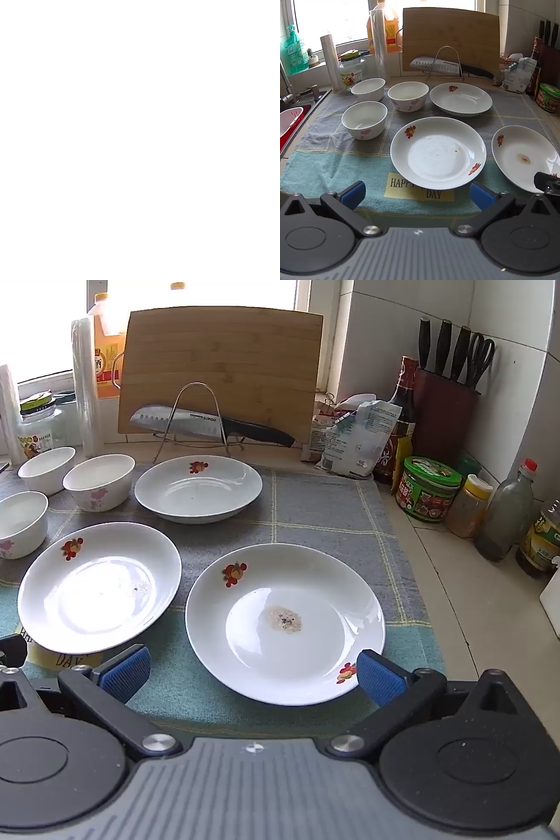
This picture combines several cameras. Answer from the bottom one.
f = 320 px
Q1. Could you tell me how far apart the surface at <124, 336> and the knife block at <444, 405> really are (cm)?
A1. 62.7

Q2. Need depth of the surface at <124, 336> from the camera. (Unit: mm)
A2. 476

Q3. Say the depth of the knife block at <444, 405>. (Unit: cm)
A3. 47.4

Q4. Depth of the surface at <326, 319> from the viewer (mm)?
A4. 546

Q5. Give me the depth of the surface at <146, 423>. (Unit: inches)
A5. 20.0

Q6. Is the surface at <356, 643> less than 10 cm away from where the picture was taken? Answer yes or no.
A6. no

